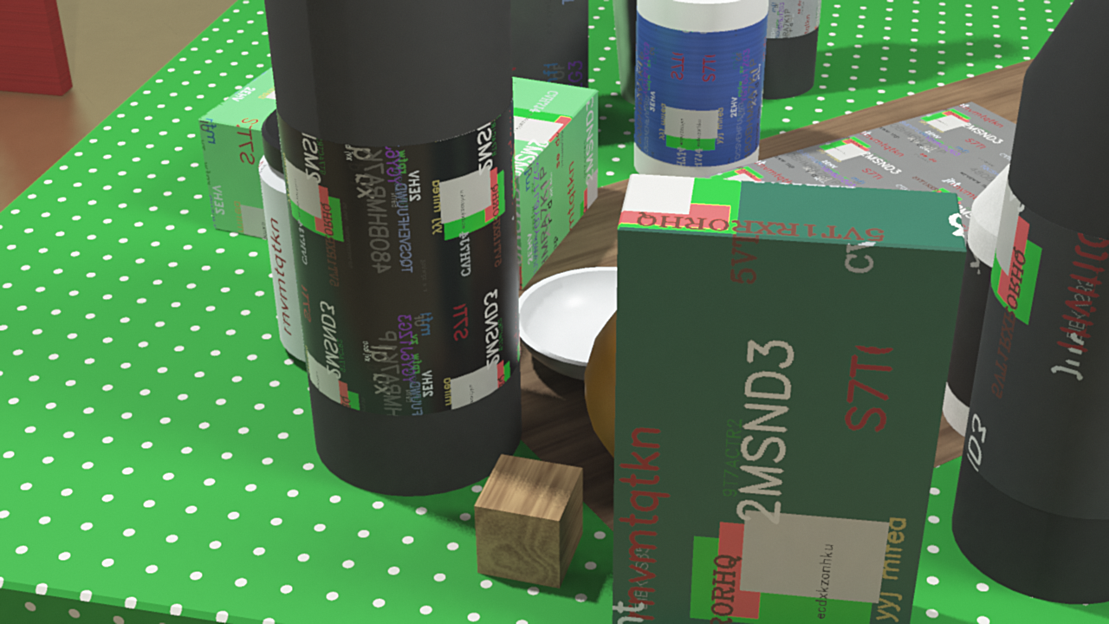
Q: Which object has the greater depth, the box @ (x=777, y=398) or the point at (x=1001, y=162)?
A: The point at (x=1001, y=162)
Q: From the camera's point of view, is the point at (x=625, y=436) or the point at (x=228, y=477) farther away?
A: The point at (x=228, y=477)
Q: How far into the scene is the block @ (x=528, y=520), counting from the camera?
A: 21.7 inches
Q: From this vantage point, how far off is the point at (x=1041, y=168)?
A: 19.2 inches
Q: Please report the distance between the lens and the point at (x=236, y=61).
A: 39.3 inches
